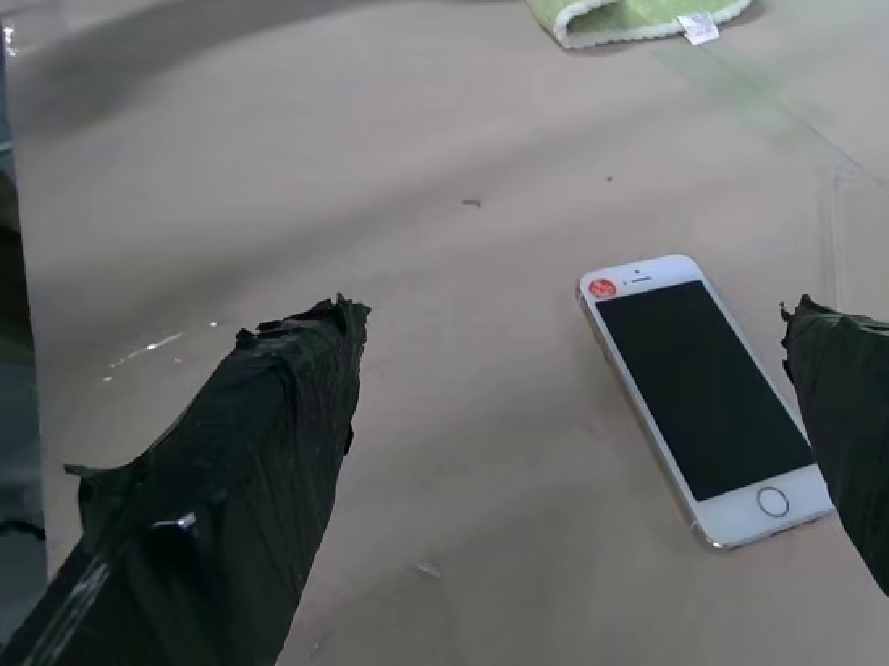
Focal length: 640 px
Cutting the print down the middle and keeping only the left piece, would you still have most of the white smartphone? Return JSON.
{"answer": "no"}

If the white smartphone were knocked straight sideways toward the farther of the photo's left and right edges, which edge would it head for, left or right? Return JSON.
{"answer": "left"}

